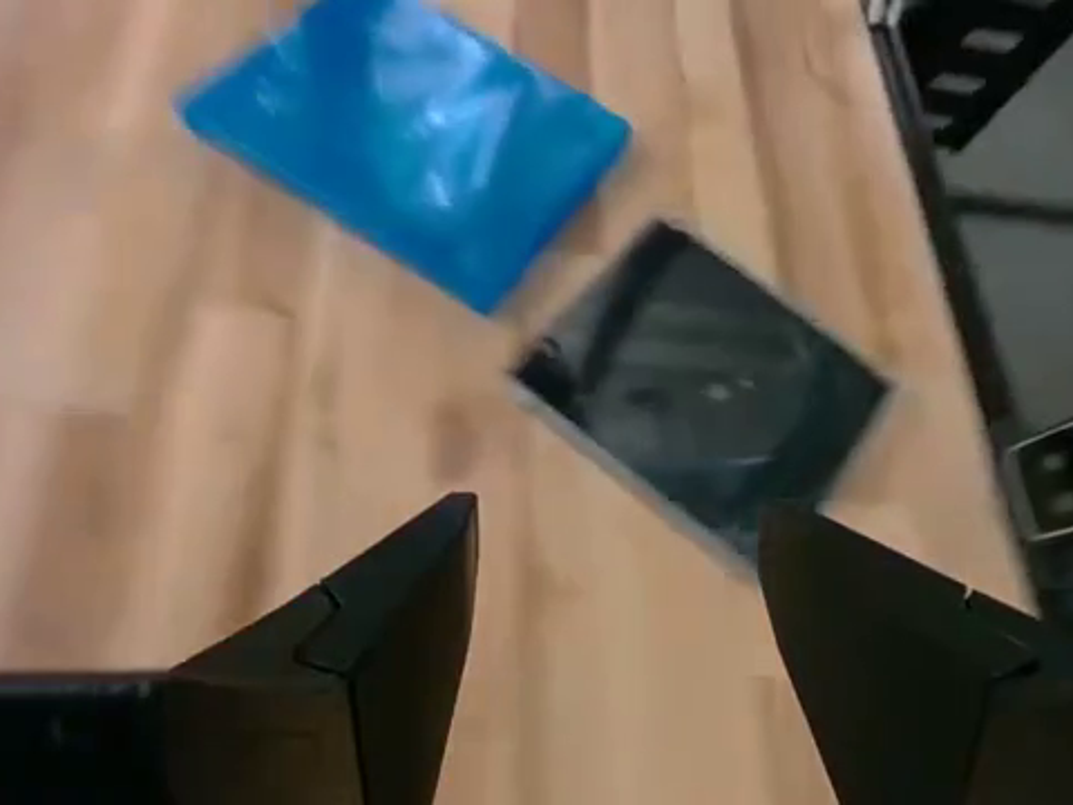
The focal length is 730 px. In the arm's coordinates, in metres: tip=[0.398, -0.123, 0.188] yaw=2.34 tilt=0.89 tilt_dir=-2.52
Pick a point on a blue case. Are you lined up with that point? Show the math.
Blue case: at (394, 119)
Spot straight below the gripper: (505, 704)
Offset right in the image ≈ -0.069 m
Offset up in the image ≈ 0.259 m
Image right, in the arm's axes = (cos(yaw), sin(yaw)) = (cos(2.34), sin(2.34)) = (-0.696, 0.718)
Image up, in the arm's axes = (-sin(yaw), cos(yaw)) = (-0.718, -0.696)
Move = offset right × image right + offset up × image up = -0.069 × (-0.696, 0.718) + 0.259 × (-0.718, -0.696) = (-0.138, -0.230) m
Goal = tip + move = (0.398, -0.123) + (-0.138, -0.230) = (0.260, -0.353) m
Length of the move = √((-0.138)² + (-0.230)²) = 0.268 m
Lined up (within 0.02 m)? 0.268 ≥ 0.02, so no
